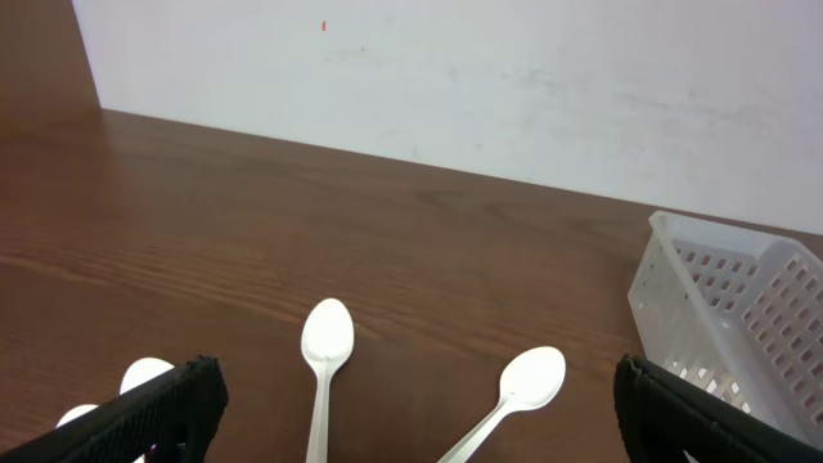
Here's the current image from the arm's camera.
Is the horizontal gap from the spoon at <535, 371> to the left edge bigger than half the image width?
(A) yes (B) no
A
Is 'go right' good advice for getting the gripper to the spoon at <535, 371>, judging by the camera view?
(A) no (B) yes
B
